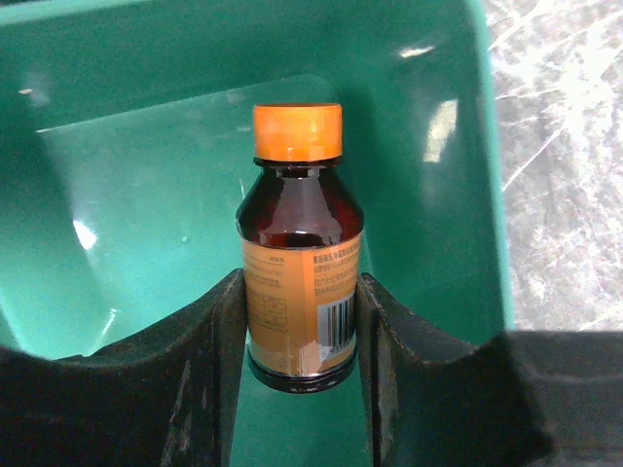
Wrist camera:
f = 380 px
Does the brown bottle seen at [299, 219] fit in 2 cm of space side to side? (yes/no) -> no
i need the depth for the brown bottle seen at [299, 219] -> I'd say 11.3 cm.
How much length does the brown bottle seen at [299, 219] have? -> Estimated 9.2 cm.
